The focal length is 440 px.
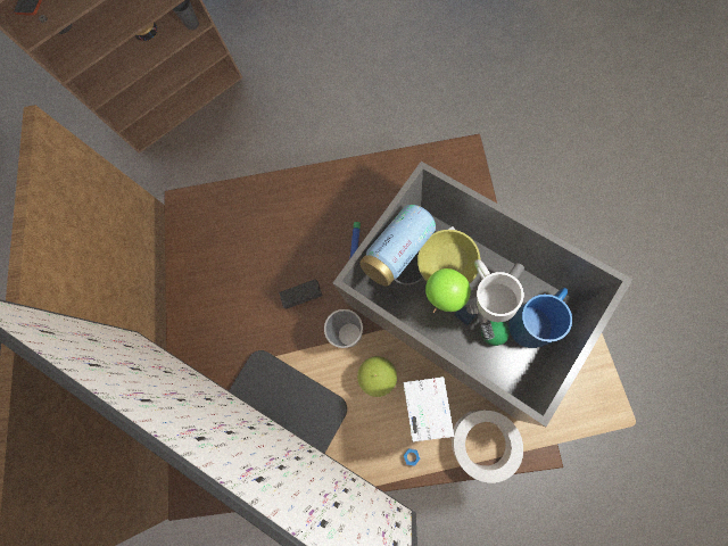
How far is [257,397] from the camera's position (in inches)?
32.63

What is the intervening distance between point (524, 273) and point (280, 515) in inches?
25.15

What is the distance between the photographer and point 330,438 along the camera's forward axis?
31.31 inches

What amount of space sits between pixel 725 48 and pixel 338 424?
1965 millimetres

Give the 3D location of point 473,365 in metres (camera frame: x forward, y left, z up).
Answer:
(0.811, -0.204, -0.172)

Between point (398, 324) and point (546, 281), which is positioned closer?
point (398, 324)

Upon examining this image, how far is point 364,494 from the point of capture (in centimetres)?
60.3

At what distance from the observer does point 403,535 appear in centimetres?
52.6

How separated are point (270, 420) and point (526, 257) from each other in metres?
0.53

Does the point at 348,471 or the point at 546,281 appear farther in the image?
the point at 546,281

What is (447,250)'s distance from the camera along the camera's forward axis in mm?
785

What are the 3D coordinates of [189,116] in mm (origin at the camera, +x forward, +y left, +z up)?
(1788, 716, 641)

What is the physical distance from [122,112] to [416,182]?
142.0 cm

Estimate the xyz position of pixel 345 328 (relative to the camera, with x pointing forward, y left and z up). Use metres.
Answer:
(0.853, 0.037, -0.108)

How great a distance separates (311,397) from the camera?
2.685 ft

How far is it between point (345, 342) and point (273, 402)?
0.571 feet

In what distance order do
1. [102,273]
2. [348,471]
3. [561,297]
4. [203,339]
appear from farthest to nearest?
[203,339] > [102,273] > [561,297] > [348,471]

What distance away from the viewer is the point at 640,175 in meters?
1.52

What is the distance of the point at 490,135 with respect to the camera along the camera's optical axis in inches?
64.01

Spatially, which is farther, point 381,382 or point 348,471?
point 381,382

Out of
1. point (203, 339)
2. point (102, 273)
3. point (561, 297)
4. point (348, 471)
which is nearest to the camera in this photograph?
point (348, 471)

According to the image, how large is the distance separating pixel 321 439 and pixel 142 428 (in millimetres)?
445

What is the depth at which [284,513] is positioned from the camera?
0.40 meters
